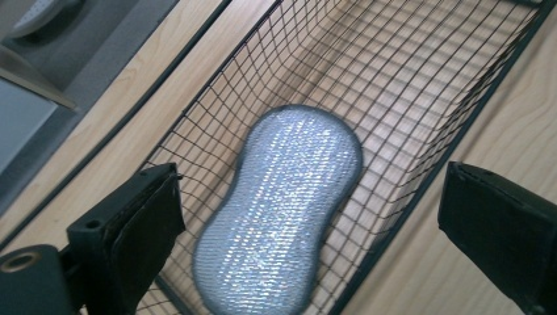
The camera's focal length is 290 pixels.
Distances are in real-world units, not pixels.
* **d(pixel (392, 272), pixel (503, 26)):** 214 mm.
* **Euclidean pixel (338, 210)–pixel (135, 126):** 228 mm.
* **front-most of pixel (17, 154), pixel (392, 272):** Pixel (392, 272).
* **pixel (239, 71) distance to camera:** 275 mm.
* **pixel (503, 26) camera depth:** 228 mm.
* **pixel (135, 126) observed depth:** 304 mm.
